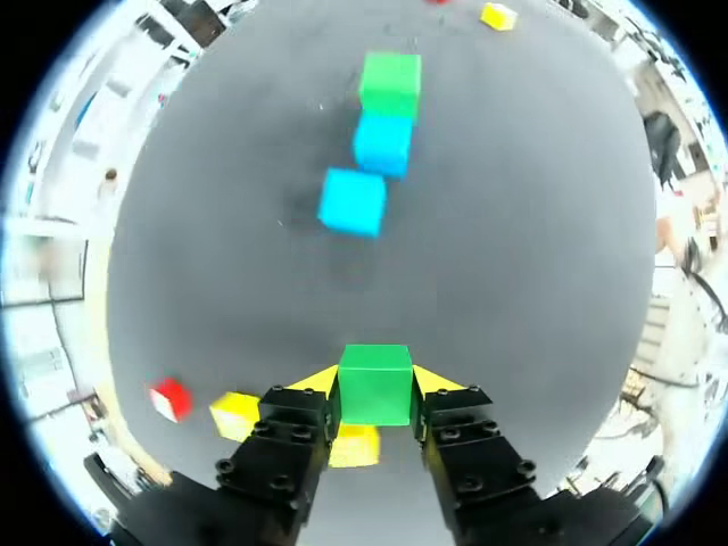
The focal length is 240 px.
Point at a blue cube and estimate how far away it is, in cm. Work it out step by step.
Location: (353, 196)
Edge pixels: (322, 196), (385, 208)
Apparent size = √((385 − 322)² + (208 − 196)²) = 64 px
Actual size ≈ 3.5 cm
Depth = focal length × actual size ÷ apparent size = 240 × 3.5 ÷ 64 = 13.1 cm
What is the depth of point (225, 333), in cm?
16.3
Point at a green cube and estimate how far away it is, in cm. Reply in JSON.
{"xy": [390, 76], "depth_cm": 9.0}
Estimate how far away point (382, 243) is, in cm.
15.2
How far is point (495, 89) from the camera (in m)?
0.14
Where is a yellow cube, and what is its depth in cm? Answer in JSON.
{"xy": [233, 412], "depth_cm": 13.4}
